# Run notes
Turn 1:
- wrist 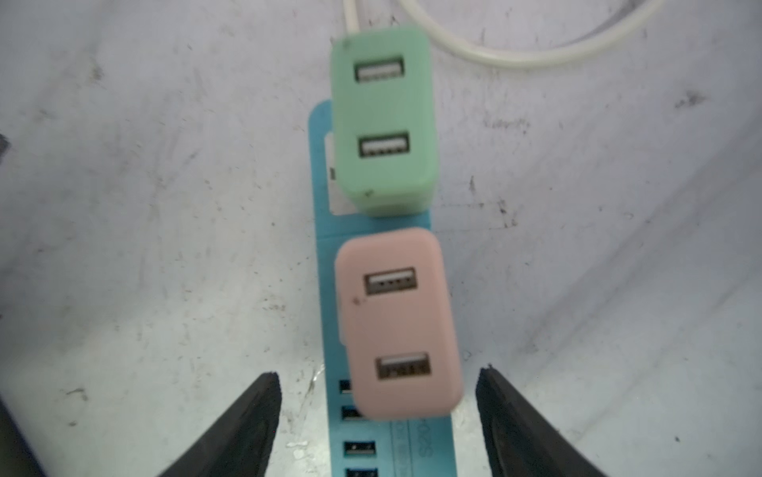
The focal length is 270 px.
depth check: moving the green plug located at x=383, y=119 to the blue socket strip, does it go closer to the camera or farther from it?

farther

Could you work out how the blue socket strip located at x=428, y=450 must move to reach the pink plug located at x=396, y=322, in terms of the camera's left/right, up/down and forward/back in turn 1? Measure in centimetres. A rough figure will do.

left 2, up 6, back 4

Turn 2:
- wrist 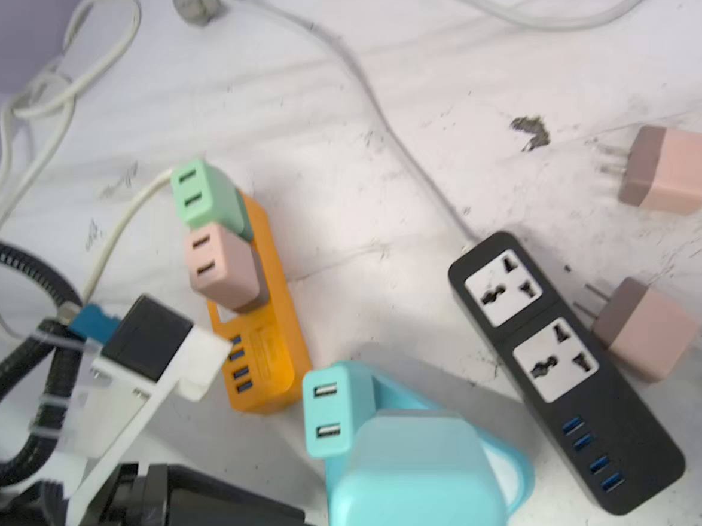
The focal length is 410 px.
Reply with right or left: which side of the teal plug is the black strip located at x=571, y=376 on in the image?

right

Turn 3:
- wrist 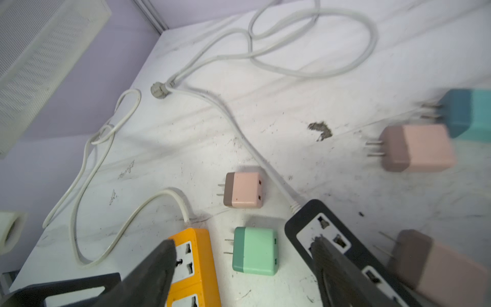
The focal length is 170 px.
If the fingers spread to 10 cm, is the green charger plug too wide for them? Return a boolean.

false

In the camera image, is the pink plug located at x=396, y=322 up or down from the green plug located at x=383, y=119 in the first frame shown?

down

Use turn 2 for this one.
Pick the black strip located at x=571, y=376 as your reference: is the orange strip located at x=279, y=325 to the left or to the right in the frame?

left

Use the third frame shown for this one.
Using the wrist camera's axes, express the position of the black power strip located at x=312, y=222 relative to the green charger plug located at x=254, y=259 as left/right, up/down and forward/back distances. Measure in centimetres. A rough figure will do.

right 6, up 4, back 1

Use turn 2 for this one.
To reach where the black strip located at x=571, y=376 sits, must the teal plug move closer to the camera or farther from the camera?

farther

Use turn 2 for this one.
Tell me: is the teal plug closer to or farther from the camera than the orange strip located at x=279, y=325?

closer

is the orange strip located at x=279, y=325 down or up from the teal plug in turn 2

up

